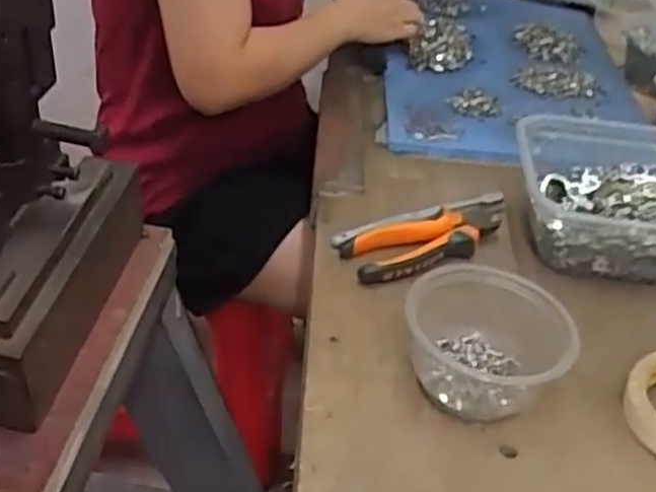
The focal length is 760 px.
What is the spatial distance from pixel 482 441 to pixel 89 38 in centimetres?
73.3

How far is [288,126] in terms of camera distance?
3.434 feet

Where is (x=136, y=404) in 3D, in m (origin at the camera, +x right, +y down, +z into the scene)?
(-0.224, 0.185, 0.888)

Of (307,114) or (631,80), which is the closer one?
(631,80)

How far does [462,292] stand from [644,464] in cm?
16.5

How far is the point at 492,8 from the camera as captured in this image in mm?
1098

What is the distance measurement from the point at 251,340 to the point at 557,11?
2.639ft

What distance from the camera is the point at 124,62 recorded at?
3.097 feet

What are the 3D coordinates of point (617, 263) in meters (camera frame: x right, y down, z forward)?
(0.243, 0.014, 0.640)

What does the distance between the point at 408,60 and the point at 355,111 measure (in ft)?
0.396

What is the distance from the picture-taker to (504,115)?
0.868 metres

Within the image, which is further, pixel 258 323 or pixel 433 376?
pixel 258 323

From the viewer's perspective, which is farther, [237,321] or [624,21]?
[237,321]

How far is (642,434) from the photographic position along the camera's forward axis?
0.518 m

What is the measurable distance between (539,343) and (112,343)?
0.328m

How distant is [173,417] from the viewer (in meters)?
0.893

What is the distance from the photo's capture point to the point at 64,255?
0.542 m

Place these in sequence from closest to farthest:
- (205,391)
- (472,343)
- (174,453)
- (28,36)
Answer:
(28,36)
(472,343)
(205,391)
(174,453)

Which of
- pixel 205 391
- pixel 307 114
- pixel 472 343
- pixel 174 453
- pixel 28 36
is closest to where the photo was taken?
pixel 28 36

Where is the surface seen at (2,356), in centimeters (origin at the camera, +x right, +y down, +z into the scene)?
(-20.9, 7.1, 48.7)

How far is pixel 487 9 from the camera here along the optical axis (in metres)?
1.093

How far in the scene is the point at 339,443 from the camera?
50.0cm

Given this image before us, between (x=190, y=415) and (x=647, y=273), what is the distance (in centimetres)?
52.2
